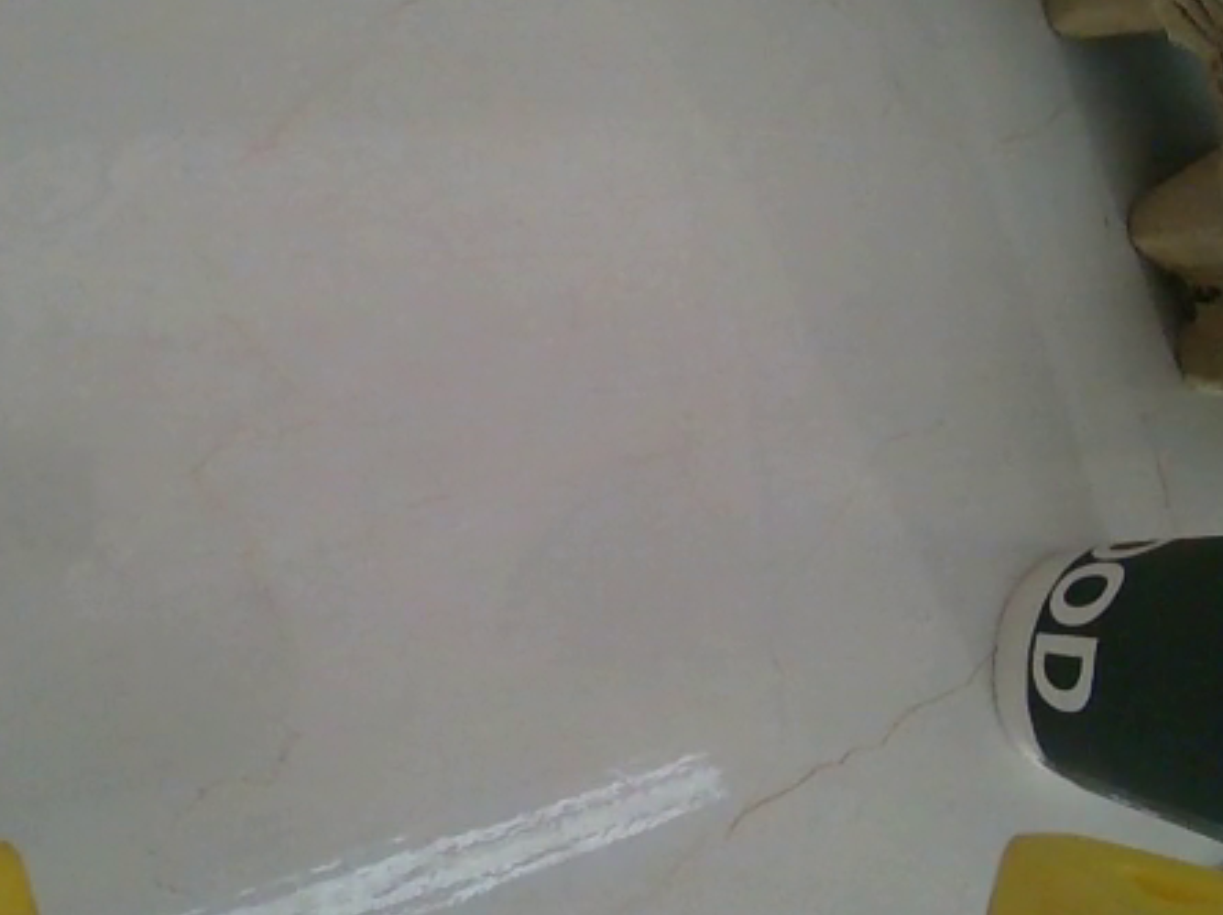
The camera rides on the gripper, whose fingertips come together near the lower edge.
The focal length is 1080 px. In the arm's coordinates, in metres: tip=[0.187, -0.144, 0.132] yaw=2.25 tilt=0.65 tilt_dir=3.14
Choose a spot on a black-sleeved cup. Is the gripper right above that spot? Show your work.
Black-sleeved cup: at (1185, 677)
Going straight down, the gripper lands at: (236, 706)
Gap right in the image ≈ 0.193 m
Gap up in the image ≈ -0.003 m
Image right, in the arm's axes = (cos(yaw), sin(yaw)) = (cos(2.25), sin(2.25)) = (-0.628, 0.778)
Image up, in the arm's axes = (-sin(yaw), cos(yaw)) = (-0.778, -0.628)
Move = gap right * image right + gap up * image up = 0.193 * (-0.628, 0.778) + (-0.003) * (-0.778, -0.628) = (-0.119, 0.152) m
New position = tip + move = (0.187, -0.144) + (-0.119, 0.152) = (0.068, 0.008) m
Length of the move = sqrt((-0.119)^2 + 0.152^2) = 0.193 m
Lined up (within 0.02 m)? 0.193 >= 0.02, so no
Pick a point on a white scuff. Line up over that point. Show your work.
White scuff: at (427, 877)
Going straight down, the gripper lands at: (236, 706)
Gap right in the image ≈ 0.038 m
Gap up in the image ≈ -0.037 m
Image right, in the arm's axes = (cos(yaw), sin(yaw)) = (cos(2.25), sin(2.25)) = (-0.628, 0.778)
Image up, in the arm's axes = (-sin(yaw), cos(yaw)) = (-0.778, -0.628)
Move = gap right * image right + gap up * image up = 0.038 * (-0.628, 0.778) + (-0.037) * (-0.778, -0.628) = (0.005, 0.053) m
New position = tip + move = (0.187, -0.144) + (0.005, 0.053) = (0.192, -0.091) m
Length of the move = sqrt(0.005^2 + 0.053^2) = 0.053 m
Already lined up (within 0.02 m)? 0.053 >= 0.02, so no
